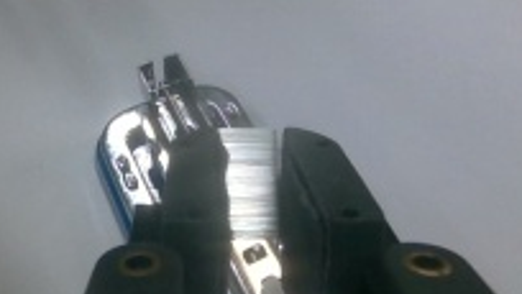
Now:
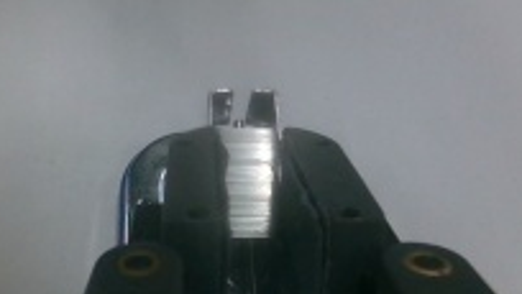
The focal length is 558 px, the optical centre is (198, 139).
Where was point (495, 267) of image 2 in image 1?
[354, 127]
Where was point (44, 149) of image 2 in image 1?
[31, 163]
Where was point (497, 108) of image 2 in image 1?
[322, 36]
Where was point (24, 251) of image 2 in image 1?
[46, 231]
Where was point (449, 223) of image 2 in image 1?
[318, 113]
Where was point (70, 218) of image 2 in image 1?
[69, 199]
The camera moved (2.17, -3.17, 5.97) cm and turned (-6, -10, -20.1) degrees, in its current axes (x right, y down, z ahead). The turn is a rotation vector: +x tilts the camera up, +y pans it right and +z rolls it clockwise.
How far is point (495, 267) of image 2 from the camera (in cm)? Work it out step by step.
Same point in image 1: (354, 127)
Lens distortion: small
With the camera's turn undone = (354, 127) rotated by (6, 10, 20.1) degrees = (469, 143)
Parallax in y = 143 - 267 = -124 px
Pixels from centre = 143 - 139 = 4 px
Depth = (focal length * move down - pixels from centre * move ahead) / parallax = (558 * (-3.17) - 4 * 5.97) / (-124) = (-1768.86 - 23.88) / (-124) = -1792.74 / (-124) = 14.5 cm
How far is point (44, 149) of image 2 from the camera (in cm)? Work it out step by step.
Same point in image 1: (31, 163)
Lens distortion: small
With the camera's turn undone = (31, 163) rotated by (6, 10, 20.1) degrees = (142, 65)
Parallax in x = 142 - 44 = 98 px
Pixels from centre = 142 - 198 = -56 px
Depth = (focal length * move right - pixels from centre * move ahead) / parallax = (558 * 2.17 - (-56) * 5.97) / 98 = (1210.86 - (-334.32)) / 98 = 1545.18 / 98 = 15.8 cm
